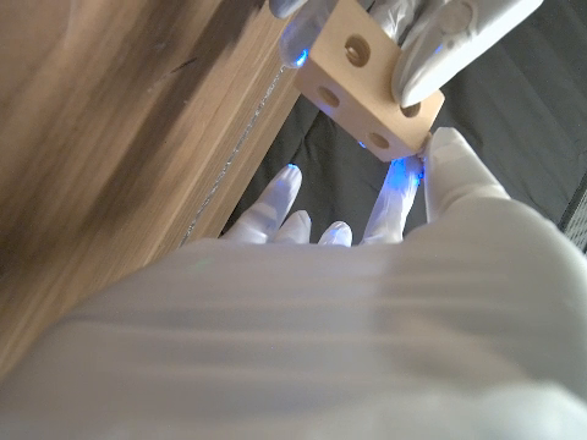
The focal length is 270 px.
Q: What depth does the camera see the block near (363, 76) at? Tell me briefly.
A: 11.4 cm, roughly.
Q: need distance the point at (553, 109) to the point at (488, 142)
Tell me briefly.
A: It's about 23.3 cm.
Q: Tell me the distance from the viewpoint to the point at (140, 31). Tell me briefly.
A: I'd say 11.7 cm.
